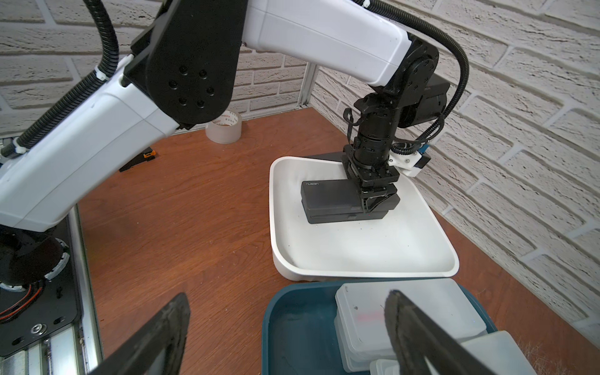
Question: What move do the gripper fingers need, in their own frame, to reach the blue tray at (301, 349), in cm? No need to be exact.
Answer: It needs 1 centimeter to the right, 25 centimeters down and 11 centimeters forward.

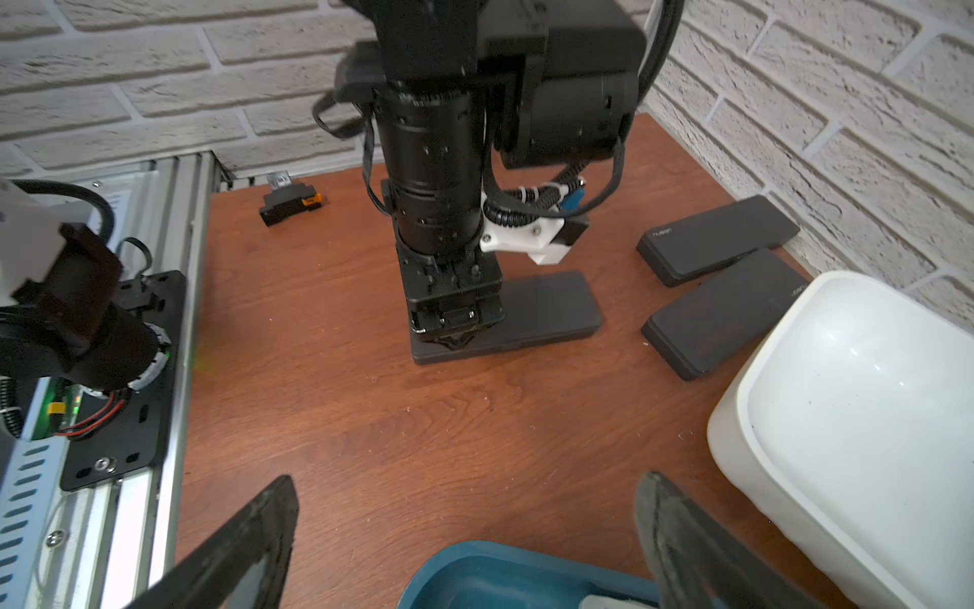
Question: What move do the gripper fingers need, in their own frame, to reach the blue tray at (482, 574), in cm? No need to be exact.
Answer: It needs 1 centimeter to the right, 19 centimeters down and 8 centimeters forward.

